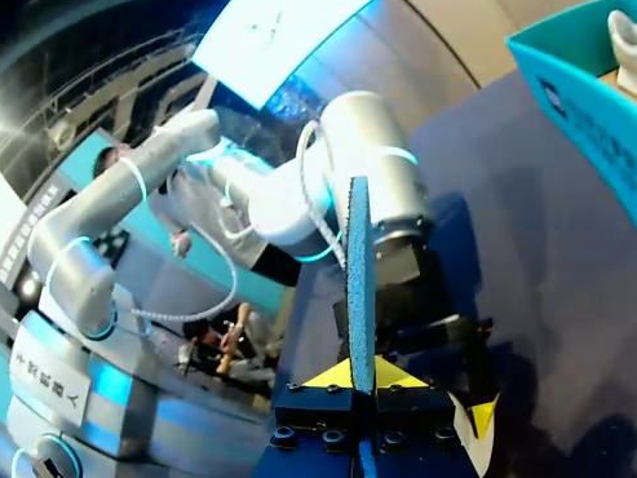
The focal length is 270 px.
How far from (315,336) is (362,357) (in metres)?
0.429

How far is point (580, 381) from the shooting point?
12.0 cm

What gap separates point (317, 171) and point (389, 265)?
152 millimetres

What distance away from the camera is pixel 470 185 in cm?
37.1

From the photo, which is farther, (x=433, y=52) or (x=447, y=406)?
(x=433, y=52)

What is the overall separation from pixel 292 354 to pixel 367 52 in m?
1.650

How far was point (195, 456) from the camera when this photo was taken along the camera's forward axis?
1.652 ft

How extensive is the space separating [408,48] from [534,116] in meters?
1.324

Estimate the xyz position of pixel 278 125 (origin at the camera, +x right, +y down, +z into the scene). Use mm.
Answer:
(-348, -907, 2057)

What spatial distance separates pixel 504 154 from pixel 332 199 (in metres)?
0.285

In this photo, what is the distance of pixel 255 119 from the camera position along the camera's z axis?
2165 millimetres

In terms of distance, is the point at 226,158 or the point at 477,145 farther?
the point at 226,158

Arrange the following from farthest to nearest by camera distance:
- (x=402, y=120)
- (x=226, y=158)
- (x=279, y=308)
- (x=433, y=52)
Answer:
(x=279, y=308), (x=402, y=120), (x=433, y=52), (x=226, y=158)

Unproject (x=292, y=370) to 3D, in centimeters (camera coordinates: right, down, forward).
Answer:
(-5.8, 25.0, 48.3)

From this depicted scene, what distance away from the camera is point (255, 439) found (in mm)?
651

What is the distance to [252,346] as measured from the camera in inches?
76.01

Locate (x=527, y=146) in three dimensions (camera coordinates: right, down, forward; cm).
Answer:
(30.6, -14.9, 30.4)

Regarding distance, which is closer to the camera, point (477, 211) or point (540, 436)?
point (540, 436)

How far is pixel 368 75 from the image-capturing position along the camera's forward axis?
59.63 inches

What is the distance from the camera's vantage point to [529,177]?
279 millimetres

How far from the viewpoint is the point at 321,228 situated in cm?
29.6

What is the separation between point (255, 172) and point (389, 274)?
33.8cm

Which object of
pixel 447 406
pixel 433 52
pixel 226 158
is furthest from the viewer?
pixel 433 52
